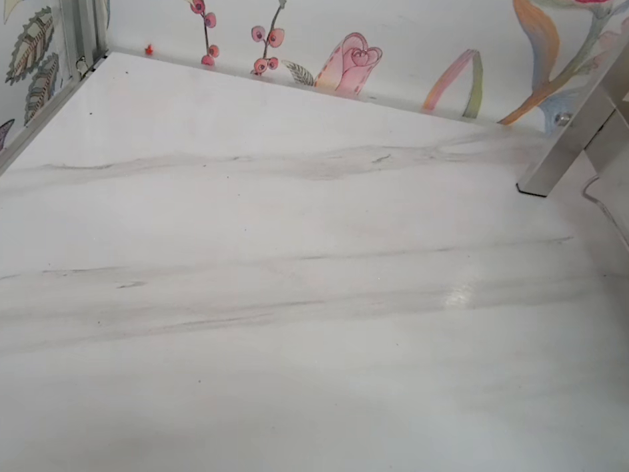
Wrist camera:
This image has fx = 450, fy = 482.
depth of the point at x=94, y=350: 8.3 inches
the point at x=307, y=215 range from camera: 12.8 inches
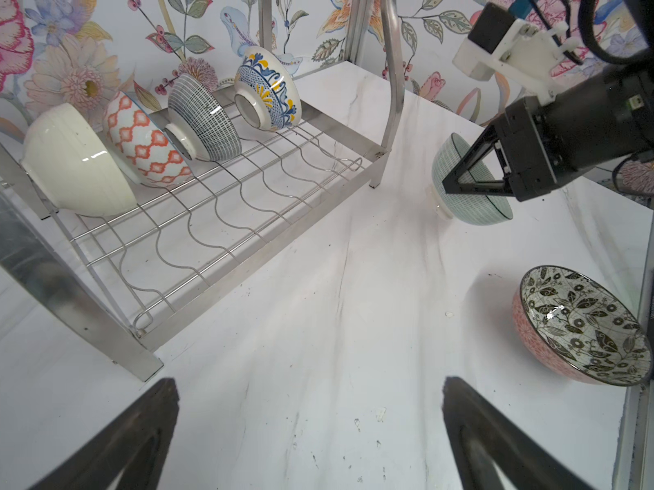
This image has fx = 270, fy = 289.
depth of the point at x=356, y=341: 12.0 inches
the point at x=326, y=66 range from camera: 30.3 inches
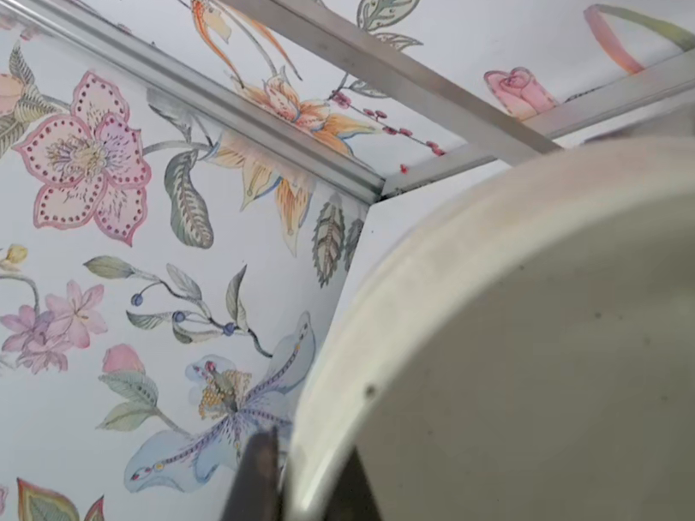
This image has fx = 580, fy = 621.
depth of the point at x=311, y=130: 25.8 inches
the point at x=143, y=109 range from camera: 24.4 inches
